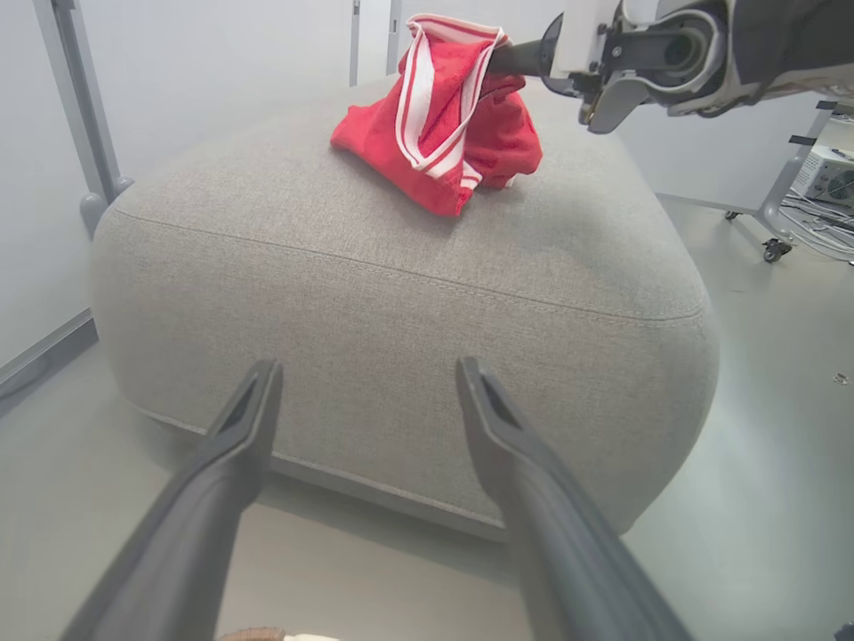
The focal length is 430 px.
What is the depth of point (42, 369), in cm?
67.4
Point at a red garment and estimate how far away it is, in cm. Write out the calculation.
Pixel: (445, 136)
Edge pixels: (401, 77), (535, 168)
Size in the image = sqrt((535 - 401)**2 + (168 - 77)**2) = 162 px
Real size ~ 12.9 cm
Distance = focal length * real size / size in the image = 430 * 12.9 / 162 = 34.2 cm
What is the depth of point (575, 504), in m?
0.064
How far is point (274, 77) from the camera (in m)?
1.047
